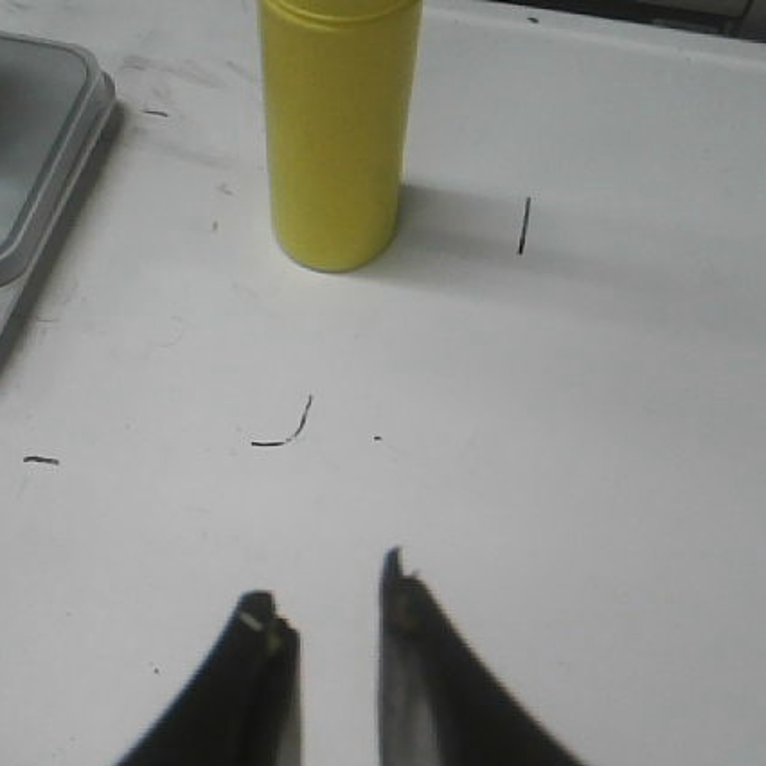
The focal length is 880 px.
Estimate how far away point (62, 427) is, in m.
0.397
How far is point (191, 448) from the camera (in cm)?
39.5
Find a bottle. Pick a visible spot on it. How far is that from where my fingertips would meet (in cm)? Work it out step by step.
Where the fingertips would meet: pixel (342, 653), depth ≈ 11.7 cm
Bottle: pixel (335, 54), depth ≈ 31.5 cm
Ahead = object depth - fingertip depth = 31.5 - 11.7 = 19.8 cm
Right of the fingertips ≈ 0.2 cm
Down from the fingertips ≈ -15.8 cm
Total distance = √(ahead² + right² + down²) = √(19.8² + 0.2² + (-15.8)²) = 25.3 cm
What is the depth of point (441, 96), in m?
0.501
